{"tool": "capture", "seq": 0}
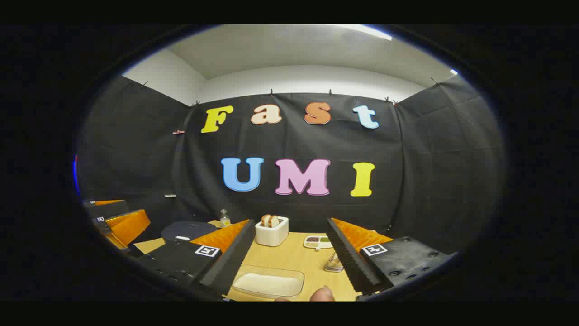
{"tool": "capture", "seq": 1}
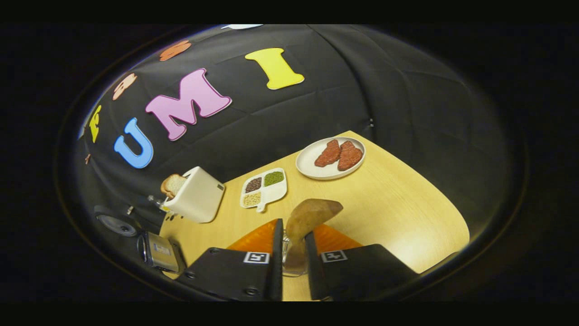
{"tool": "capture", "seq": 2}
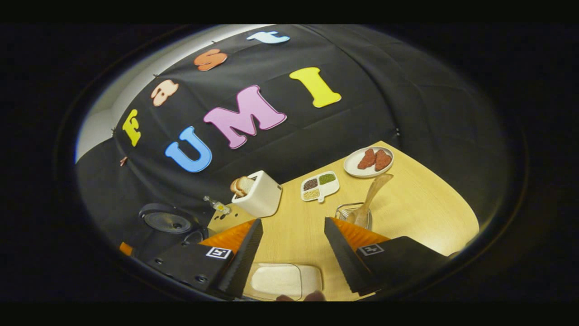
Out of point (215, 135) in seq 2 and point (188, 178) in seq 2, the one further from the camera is point (188, 178) in seq 2.
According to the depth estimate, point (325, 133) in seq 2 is sixty-three centimetres from the camera.
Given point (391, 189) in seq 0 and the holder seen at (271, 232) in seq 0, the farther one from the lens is point (391, 189) in seq 0.
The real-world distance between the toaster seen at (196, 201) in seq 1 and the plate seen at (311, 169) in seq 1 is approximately thirty-six centimetres.
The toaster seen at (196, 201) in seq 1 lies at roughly thirty-three centimetres from the camera.
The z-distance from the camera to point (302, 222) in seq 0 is eighty-nine centimetres.
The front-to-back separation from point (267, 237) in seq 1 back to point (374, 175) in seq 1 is fifteen centimetres.
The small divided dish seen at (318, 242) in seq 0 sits sixty-nine centimetres from the camera.
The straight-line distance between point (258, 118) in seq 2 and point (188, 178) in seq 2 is sixty-eight centimetres.
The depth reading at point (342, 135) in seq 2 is sixty-four centimetres.
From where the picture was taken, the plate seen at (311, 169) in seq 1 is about thirty-four centimetres away.
